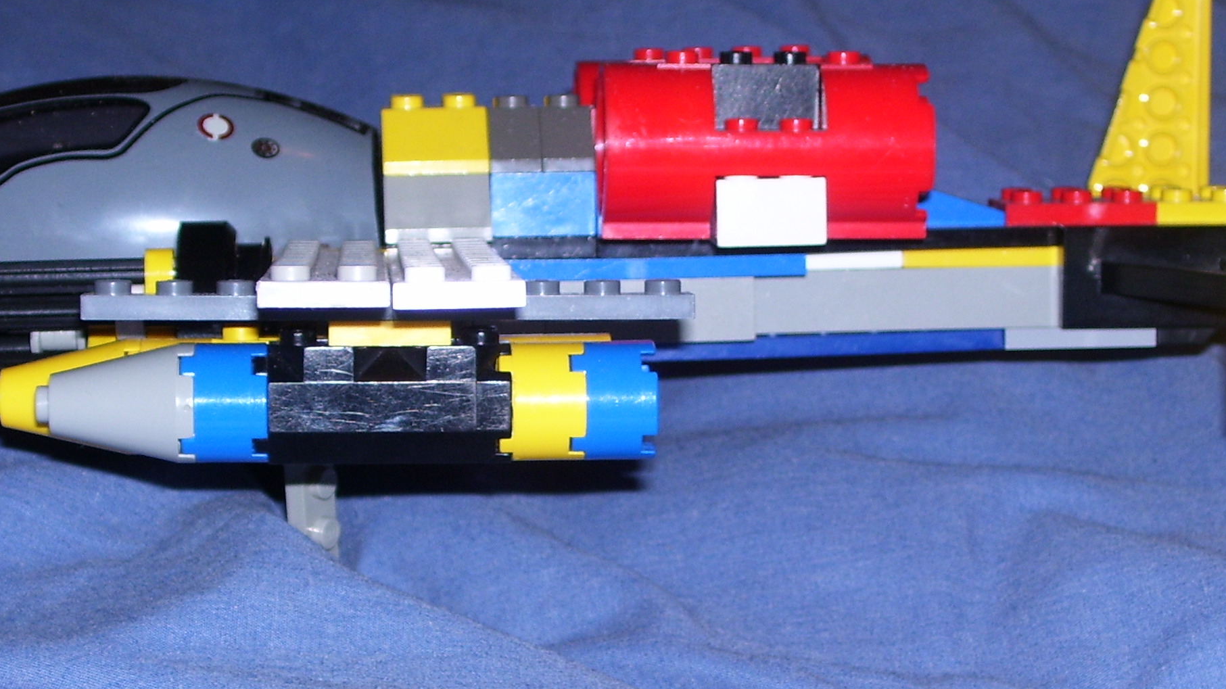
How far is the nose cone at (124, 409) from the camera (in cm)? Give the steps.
Endpoints: (35, 400), (194, 401)
Physical size ≈ 2.1 cm
Apparent size = sqrt((194 - 35)^2 + (401 - 400)^2) = 159 px
Focal length ≈ 3520 px
Depth = focal length * physical size / apparent size = 3520 * 2.1 / 159 = 46.5 cm
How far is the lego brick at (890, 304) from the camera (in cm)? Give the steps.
Endpoints: (755, 304), (1061, 296)
Physical size ≈ 4.8 cm
Apparent size = sqrt((1061 - 755)^2 + (304 - 296)^2) = 306 px
Depth = focal length * physical size / apparent size = 3520 * 4.8 / 306 = 55.2 cm
